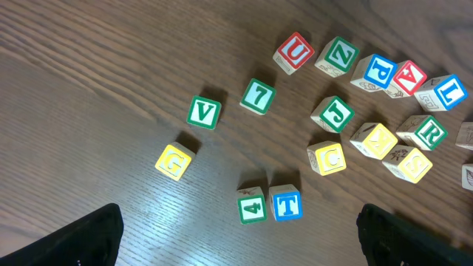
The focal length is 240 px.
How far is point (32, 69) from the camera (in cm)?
27.8
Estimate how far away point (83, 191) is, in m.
0.287
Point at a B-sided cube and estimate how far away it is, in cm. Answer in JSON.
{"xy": [332, 114], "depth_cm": 26.0}
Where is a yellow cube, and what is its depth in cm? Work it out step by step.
Position in the image: (176, 157)
Edge pixels: (165, 174), (183, 146)
Size in the image = sqrt((183 - 165)**2 + (174 - 146)**2) = 33 px
True size ~ 3.5 cm
Depth = focal length * true size / size in the image = 240 * 3.5 / 33 = 25.5 cm
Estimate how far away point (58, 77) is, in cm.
27.9
